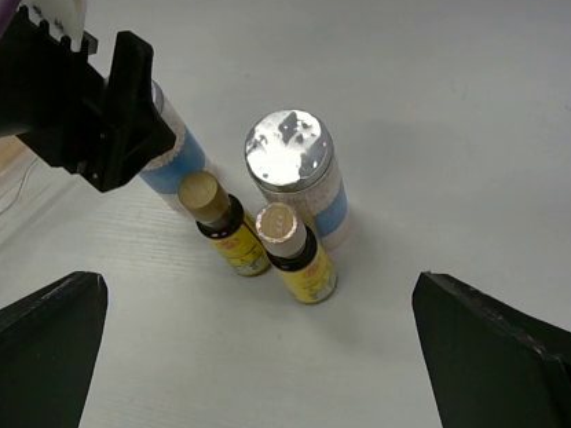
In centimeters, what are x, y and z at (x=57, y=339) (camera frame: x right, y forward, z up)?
(-5.0, 11.5, -2.7)

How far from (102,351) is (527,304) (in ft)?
1.18

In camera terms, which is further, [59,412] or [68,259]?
[68,259]

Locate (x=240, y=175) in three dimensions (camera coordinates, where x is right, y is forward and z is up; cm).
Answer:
(-4.4, 51.7, 3.7)

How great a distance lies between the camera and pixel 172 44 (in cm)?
59.0

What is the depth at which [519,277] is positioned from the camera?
436 mm

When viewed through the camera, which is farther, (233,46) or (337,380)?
(233,46)

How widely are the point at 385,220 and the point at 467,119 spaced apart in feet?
0.39

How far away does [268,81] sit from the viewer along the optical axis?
54.8 cm

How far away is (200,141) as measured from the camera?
53.8cm

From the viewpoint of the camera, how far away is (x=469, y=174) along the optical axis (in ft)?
1.55

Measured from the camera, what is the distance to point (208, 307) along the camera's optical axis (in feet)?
1.56

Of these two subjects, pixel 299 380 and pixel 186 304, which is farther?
pixel 186 304

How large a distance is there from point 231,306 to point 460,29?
34.0 centimetres

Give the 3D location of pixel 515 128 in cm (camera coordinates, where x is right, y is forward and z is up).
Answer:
(20.0, 48.1, 7.4)

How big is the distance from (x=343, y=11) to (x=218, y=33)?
135 mm

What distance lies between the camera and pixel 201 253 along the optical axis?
49.5cm

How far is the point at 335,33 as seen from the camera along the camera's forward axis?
0.55 metres

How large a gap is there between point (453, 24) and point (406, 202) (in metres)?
0.19

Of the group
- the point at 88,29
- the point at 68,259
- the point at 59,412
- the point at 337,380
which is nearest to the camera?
the point at 59,412

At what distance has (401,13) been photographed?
547 millimetres

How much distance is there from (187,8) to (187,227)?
0.26 m

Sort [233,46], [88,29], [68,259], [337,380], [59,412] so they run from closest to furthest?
1. [59,412]
2. [337,380]
3. [68,259]
4. [233,46]
5. [88,29]
